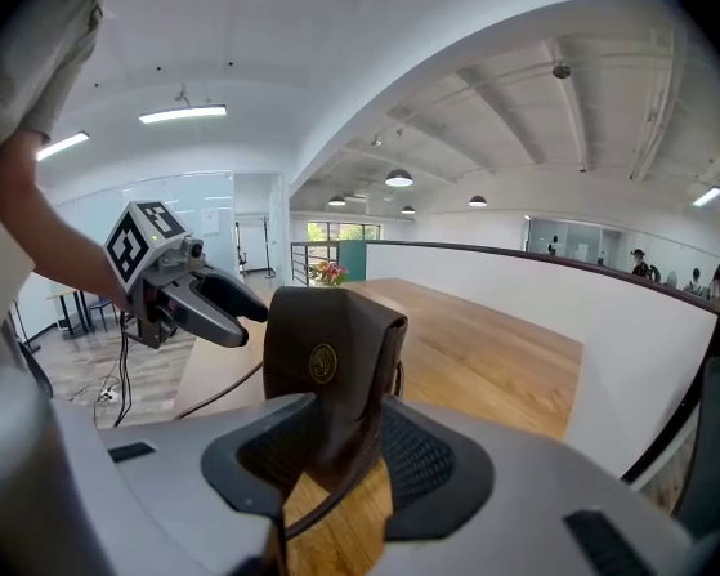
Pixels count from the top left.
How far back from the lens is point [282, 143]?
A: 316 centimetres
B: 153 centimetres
A
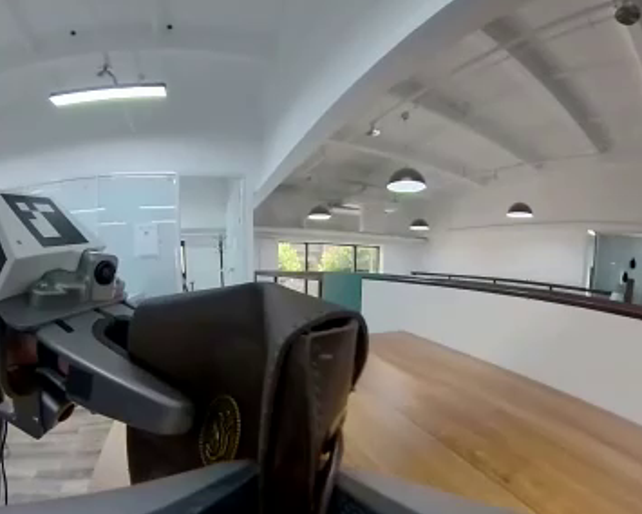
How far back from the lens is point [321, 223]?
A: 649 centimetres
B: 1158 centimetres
A
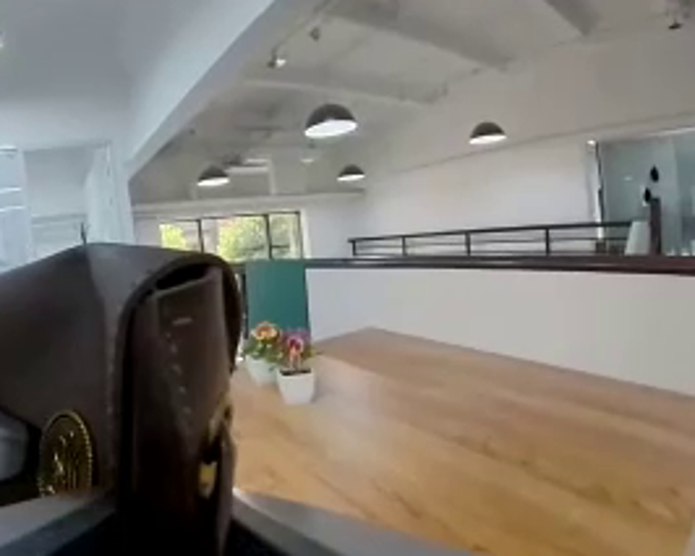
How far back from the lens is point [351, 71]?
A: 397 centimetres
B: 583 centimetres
B
